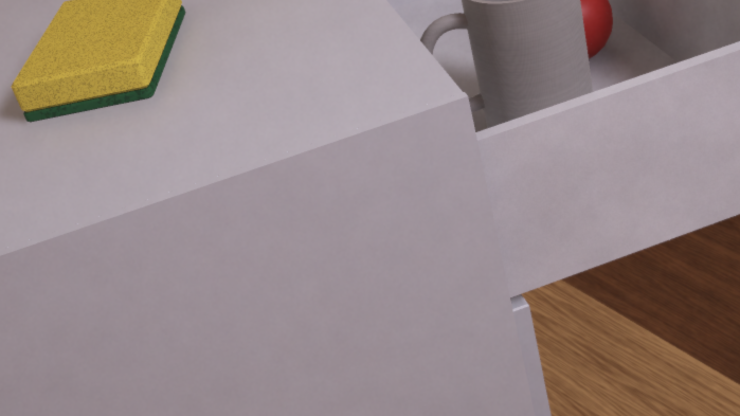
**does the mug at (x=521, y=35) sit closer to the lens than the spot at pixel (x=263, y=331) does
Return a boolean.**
False

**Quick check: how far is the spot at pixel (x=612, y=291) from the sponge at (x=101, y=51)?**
2.038 m

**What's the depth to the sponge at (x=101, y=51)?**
0.614 m

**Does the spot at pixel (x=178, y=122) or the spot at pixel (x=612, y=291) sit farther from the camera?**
The spot at pixel (x=612, y=291)

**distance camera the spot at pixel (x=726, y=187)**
0.607 m

